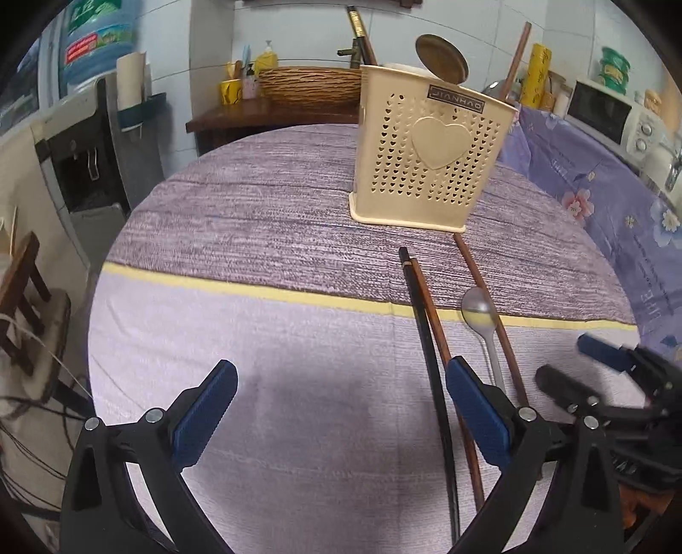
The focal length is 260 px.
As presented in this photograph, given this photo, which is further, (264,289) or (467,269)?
(467,269)

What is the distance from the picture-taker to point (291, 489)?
0.341 feet

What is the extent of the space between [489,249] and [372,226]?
134mm

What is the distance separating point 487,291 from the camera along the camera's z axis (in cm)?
20.5

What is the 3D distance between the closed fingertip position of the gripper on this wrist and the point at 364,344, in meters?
0.041

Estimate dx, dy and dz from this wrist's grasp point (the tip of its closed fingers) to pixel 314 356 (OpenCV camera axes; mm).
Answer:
(-17, 9, 29)

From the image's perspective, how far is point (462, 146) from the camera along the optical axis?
189 millimetres

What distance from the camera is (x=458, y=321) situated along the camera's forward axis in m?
0.187

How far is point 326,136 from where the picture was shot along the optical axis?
445 millimetres

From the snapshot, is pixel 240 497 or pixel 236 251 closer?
pixel 240 497

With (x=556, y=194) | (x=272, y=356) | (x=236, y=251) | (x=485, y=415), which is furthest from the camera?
(x=556, y=194)

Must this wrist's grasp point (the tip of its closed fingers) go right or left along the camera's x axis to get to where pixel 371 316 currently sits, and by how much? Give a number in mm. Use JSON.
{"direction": "right", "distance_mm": 21}

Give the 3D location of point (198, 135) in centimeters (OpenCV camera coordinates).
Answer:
(-48.1, -50.7, 67.8)

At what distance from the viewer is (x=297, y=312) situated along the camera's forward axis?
17.9 centimetres

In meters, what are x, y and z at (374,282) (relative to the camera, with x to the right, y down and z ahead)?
(0.025, -0.003, 0.206)

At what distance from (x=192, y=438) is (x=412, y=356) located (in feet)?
0.456

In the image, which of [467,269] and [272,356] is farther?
[467,269]

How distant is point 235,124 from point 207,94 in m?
0.276

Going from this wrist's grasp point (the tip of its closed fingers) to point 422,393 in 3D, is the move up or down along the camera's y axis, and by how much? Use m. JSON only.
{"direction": "down", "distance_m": 0.032}

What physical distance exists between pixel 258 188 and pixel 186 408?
10.82 inches

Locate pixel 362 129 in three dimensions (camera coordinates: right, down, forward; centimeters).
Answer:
(1.8, -13.6, 19.8)

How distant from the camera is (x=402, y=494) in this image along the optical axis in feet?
0.344

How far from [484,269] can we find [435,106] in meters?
0.158

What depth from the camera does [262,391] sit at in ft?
0.458

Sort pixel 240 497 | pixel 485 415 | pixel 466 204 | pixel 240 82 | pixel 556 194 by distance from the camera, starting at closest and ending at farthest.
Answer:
pixel 485 415 → pixel 240 497 → pixel 466 204 → pixel 556 194 → pixel 240 82

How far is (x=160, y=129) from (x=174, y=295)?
866 mm

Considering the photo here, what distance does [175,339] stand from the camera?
0.153m
